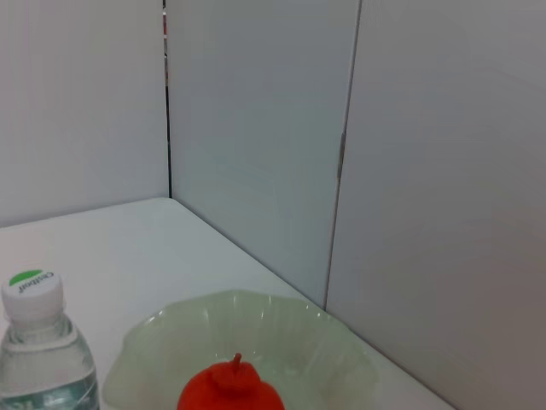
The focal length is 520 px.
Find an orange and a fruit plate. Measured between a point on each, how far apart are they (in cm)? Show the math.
Orange: pixel (231, 389), depth ≈ 38.8 cm
Fruit plate: pixel (281, 334), depth ≈ 51.2 cm
Offset in the image plane ≈ 3.9 cm
Depth offset = 51.2 − 38.8 = 12.4 cm
Straight-line distance = √(offset in the image plane² + depth offset²) = √(3.9² + 12.4²) = 13.0 cm
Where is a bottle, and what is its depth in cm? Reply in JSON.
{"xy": [38, 350], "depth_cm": 30.8}
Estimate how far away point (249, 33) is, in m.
0.615
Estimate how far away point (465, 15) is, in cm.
39.0
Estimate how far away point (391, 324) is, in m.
0.520
